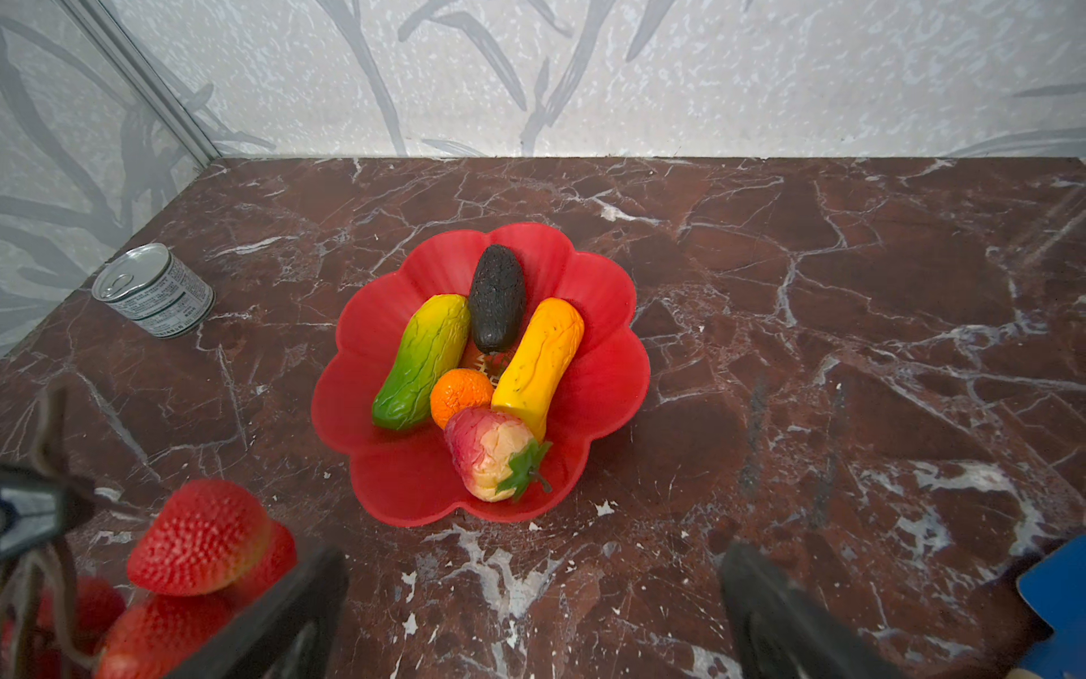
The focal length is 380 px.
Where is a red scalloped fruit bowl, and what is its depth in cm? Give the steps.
Pixel: (405, 479)
Endpoints: (313, 396), (647, 357)
Size in the image = sqrt((647 - 313)^2 + (396 - 357)^2) = 336 px
True size: about 24.7 cm
Distance from the camera = focal length * true size / size in the image = 380 * 24.7 / 336 = 27.9 cm
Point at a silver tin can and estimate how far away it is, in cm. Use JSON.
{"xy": [149, 286], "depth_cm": 38.1}
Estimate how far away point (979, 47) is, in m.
0.353
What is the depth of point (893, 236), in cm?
35.2
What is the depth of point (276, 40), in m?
0.513
